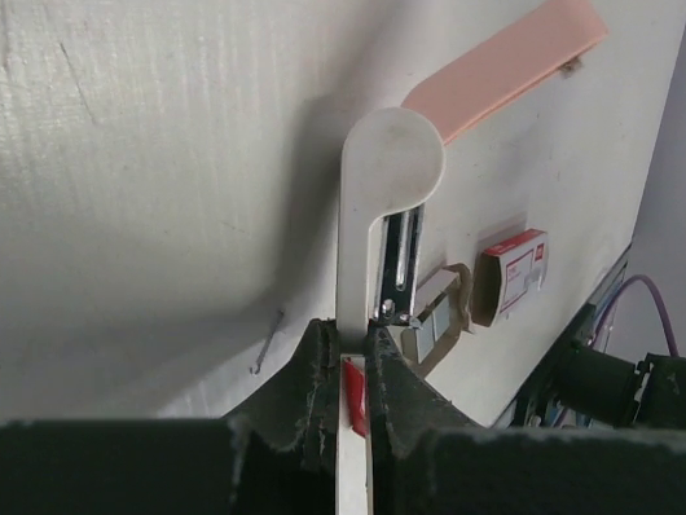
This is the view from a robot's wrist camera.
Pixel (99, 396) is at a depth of 107 mm.
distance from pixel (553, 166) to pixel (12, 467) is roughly 322 mm
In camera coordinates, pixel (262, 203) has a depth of 130 mm.
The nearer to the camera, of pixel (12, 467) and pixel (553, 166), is pixel (12, 467).
